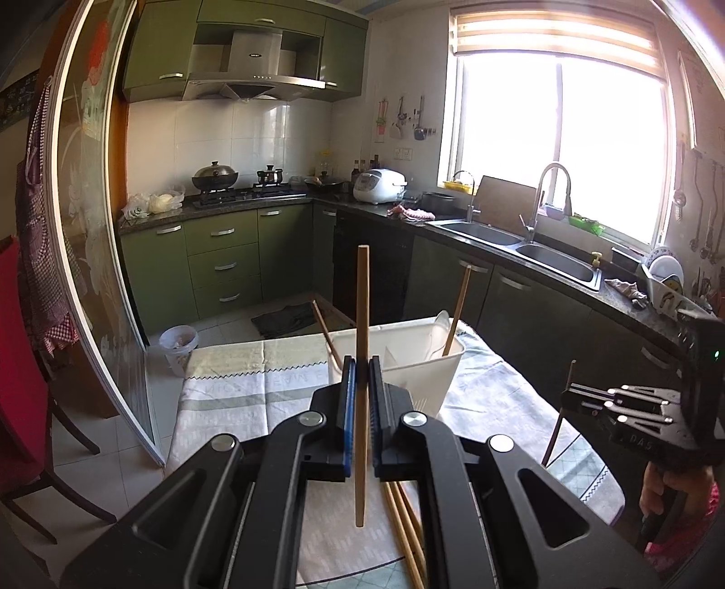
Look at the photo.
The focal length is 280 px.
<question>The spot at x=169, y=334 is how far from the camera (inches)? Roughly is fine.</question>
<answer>51 inches.</answer>
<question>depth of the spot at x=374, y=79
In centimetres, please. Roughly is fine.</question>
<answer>169 centimetres.</answer>
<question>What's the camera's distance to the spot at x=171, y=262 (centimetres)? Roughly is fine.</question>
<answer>135 centimetres.</answer>
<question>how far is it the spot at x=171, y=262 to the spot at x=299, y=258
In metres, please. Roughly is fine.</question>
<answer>0.88 metres.</answer>
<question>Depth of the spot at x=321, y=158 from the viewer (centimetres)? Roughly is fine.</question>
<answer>222 centimetres.</answer>
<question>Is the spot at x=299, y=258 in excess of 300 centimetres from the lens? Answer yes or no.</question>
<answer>No.</answer>
